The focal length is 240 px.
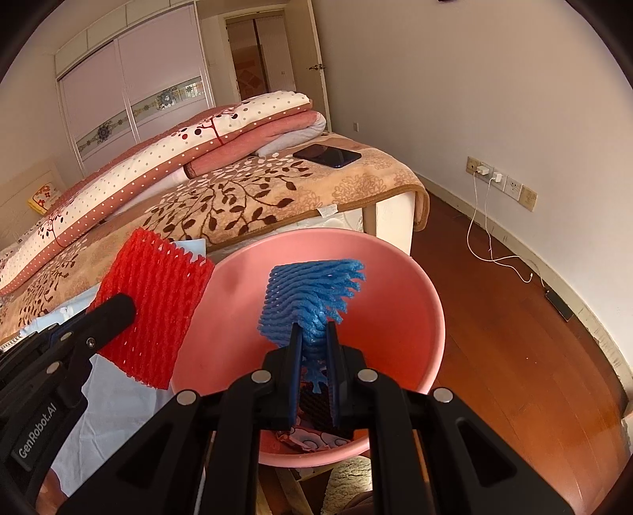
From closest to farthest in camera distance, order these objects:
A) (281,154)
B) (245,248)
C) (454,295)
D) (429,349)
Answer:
(429,349), (245,248), (281,154), (454,295)

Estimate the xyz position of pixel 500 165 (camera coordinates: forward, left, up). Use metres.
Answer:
(0.787, -0.836, 0.465)

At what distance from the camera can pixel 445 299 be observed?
0.769 m

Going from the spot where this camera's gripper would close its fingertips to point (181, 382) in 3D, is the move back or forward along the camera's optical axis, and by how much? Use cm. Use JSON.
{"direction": "forward", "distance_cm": 2.3}

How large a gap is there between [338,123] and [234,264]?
242.5 centimetres

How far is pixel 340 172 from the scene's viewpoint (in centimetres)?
41.9

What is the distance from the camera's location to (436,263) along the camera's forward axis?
905mm

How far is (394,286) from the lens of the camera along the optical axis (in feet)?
0.725

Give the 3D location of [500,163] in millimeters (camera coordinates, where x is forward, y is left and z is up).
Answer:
(778, -835, 476)

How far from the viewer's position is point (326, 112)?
2.162 m

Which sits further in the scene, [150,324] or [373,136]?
[373,136]

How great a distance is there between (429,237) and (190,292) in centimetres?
108.6

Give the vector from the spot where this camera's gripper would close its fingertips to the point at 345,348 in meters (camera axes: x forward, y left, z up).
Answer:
(-0.031, -0.012, 0.003)

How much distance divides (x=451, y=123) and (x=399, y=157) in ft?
1.915

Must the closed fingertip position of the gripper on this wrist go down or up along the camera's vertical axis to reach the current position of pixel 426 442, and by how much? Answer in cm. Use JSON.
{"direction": "down", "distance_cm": 1.9}

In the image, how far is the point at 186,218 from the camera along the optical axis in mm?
390

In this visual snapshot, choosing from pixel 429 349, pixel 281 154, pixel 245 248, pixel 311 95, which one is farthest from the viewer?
pixel 311 95

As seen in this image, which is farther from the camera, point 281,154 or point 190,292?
point 281,154

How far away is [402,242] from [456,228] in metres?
0.752

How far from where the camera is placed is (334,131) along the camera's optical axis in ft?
7.594

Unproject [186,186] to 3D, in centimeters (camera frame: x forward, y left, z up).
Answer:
(51.0, 31.1, 20.0)

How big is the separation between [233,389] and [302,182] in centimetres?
38.9

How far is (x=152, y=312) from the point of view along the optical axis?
0.387ft

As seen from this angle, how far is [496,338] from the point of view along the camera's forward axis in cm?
61.3

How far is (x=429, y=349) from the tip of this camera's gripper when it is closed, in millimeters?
81

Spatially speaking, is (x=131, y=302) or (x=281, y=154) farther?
(x=281, y=154)

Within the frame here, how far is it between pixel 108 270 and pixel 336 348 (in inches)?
18.85
